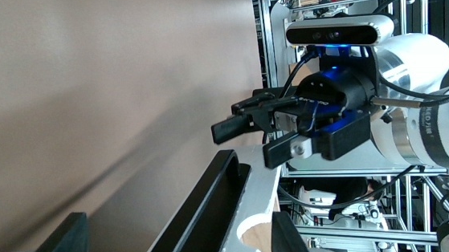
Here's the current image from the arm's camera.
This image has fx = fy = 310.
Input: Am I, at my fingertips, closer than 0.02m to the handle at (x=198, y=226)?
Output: no
